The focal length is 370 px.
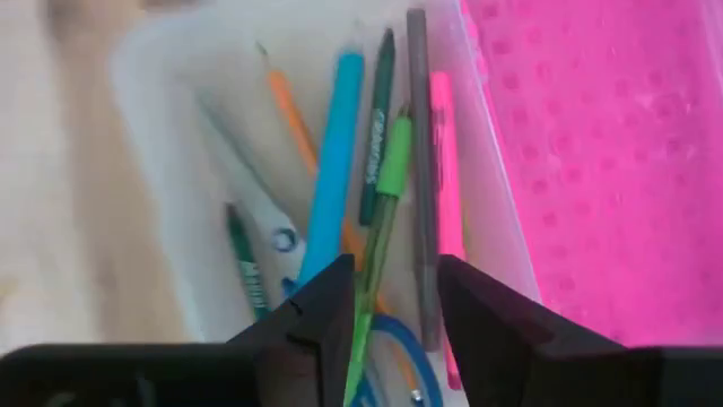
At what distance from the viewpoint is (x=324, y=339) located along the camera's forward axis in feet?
0.204

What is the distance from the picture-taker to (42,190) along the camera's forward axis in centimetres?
17.0

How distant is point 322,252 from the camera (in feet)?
0.445

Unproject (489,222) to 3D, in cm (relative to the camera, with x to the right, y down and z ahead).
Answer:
(5.2, 0.7, 15.0)

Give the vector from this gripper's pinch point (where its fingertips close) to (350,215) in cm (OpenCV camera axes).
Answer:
(-1.6, -1.4, 5.5)

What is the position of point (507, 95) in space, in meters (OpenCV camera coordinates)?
(0.067, -0.051, 0.170)

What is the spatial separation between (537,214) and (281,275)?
12.3 centimetres

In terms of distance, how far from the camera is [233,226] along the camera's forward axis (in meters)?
0.168

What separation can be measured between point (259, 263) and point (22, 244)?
0.369ft

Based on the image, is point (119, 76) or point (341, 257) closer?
point (341, 257)

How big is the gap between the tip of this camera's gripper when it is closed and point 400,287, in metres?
0.060

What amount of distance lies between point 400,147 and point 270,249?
0.074 meters

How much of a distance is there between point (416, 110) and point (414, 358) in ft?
0.351

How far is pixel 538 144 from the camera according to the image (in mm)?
171

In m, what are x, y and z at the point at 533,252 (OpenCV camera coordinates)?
(0.082, 0.022, 0.175)

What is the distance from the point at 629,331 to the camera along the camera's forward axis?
178 millimetres

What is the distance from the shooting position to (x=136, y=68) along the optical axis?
16.8 cm

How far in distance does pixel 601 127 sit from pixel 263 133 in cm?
15.8

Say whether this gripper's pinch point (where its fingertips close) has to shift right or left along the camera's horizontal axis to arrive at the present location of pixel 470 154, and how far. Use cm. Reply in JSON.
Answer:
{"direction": "right", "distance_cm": 3.3}

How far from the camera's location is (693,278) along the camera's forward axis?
0.581ft

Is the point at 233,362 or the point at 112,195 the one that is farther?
the point at 112,195

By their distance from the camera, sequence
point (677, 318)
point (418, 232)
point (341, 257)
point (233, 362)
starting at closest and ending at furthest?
point (233, 362) < point (341, 257) < point (418, 232) < point (677, 318)

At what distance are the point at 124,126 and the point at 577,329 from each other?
0.626ft

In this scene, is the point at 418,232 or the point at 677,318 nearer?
the point at 418,232

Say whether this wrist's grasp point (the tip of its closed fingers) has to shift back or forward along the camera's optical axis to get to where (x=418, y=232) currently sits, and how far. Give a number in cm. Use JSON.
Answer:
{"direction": "forward", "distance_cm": 4.6}

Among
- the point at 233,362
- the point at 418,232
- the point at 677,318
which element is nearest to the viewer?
the point at 233,362

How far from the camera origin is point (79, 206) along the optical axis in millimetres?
171
